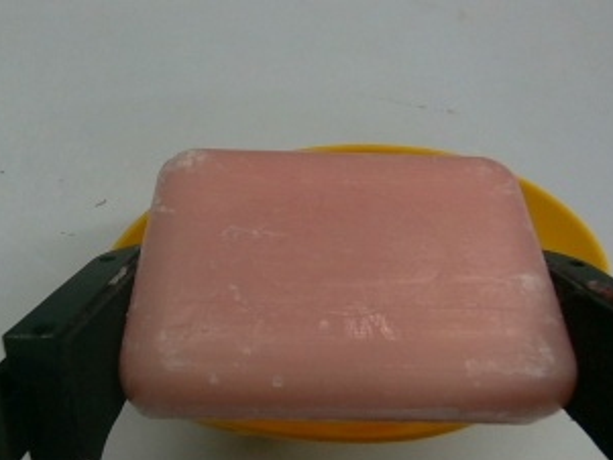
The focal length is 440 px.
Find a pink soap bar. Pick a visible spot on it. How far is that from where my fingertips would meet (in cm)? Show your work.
Where the fingertips would meet: pixel (327, 273), depth ~ 11.4 cm
Pink soap bar: pixel (345, 298), depth ~ 7.4 cm
Forward = object depth - fingertip depth = 7.4 - 11.4 = -4.0 cm
Right of the fingertips ~ 0.0 cm
Down from the fingertips ~ 0.1 cm
Total distance = sqrt(forward**2 + right**2 + down**2) = sqrt((-4.0)**2 + 0.0**2 + 0.1**2) = 4.0 cm
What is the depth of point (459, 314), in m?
0.073
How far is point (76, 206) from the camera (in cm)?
17.4
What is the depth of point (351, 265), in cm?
7.7
